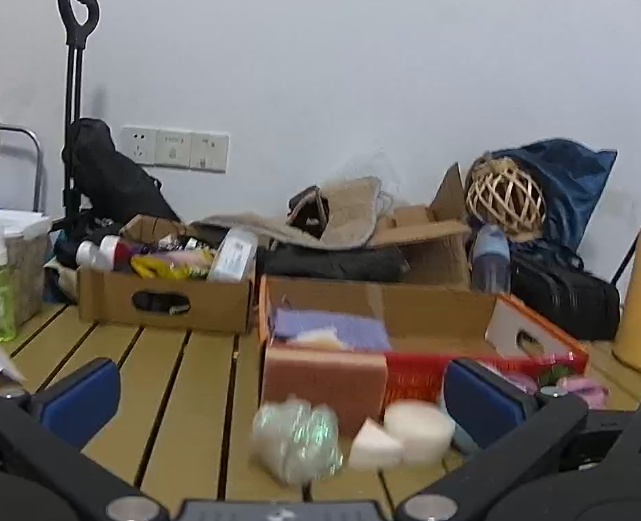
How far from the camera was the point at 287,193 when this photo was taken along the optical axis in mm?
1173

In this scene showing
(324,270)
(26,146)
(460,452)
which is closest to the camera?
(460,452)

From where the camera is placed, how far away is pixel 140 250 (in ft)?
2.099

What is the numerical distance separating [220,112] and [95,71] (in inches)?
12.79

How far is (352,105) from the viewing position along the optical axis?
1.146 m

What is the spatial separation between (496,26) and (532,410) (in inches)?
50.15

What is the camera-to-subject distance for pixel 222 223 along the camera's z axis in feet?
2.664

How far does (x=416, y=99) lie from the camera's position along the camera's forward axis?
3.801 ft

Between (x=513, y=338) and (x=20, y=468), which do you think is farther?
(x=513, y=338)

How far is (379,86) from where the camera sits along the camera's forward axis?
1142mm

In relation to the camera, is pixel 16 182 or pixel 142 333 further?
pixel 16 182

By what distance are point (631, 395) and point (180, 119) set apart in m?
1.038

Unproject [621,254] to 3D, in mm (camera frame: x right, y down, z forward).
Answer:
(885, -9, 1306)

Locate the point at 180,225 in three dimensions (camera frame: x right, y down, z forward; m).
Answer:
(-0.243, -0.061, 0.863)

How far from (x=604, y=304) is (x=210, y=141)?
0.926m

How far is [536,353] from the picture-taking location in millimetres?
549

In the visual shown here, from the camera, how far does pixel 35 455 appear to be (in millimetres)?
69

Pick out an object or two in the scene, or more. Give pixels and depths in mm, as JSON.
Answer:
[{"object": "slatted wooden table", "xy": [177, 396], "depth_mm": 443}]
